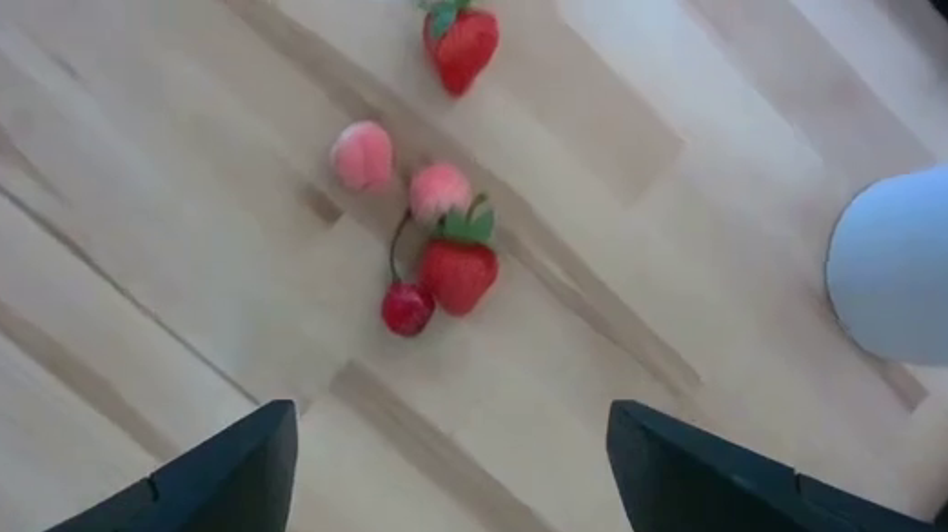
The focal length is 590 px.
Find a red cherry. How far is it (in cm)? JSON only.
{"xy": [409, 305], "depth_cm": 24.3}
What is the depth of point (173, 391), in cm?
24.9
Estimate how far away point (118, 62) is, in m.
0.242
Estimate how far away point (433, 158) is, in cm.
26.0
